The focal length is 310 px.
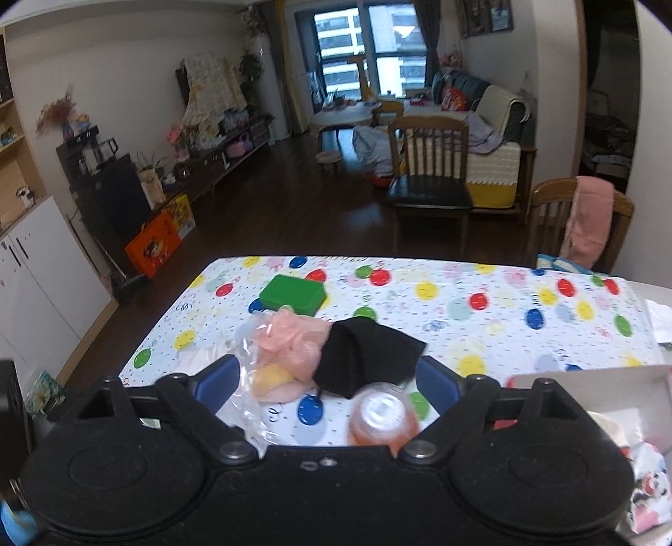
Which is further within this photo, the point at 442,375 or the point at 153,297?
the point at 153,297

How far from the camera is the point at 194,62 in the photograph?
2.61m

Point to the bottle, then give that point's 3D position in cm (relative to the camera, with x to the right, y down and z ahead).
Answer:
(384, 418), at (3.8, 9.1, 20.3)

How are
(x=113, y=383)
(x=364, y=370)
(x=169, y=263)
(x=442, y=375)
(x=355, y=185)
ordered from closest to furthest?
(x=113, y=383), (x=442, y=375), (x=364, y=370), (x=169, y=263), (x=355, y=185)

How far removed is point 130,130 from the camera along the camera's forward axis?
7.056ft

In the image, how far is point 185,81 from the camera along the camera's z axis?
261.1cm

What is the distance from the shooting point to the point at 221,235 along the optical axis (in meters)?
2.39

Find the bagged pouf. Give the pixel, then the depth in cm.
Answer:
[290,340], 40.5 cm

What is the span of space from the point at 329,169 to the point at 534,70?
2197 millimetres

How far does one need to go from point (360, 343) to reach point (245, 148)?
373.2 centimetres

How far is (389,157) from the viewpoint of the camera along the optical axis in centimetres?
227.6

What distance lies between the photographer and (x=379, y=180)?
2430 millimetres

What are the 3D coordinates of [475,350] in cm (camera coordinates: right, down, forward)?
(21.7, 9.6, 43.1)

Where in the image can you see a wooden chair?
(429, 168)

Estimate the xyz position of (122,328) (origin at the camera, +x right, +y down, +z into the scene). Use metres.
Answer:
(-1.395, 0.277, 1.749)

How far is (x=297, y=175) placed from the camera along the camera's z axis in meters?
3.07

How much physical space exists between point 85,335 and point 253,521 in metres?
2.34

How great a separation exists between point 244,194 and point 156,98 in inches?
56.38

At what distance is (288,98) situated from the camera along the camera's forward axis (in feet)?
13.30

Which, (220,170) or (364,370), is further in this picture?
(220,170)
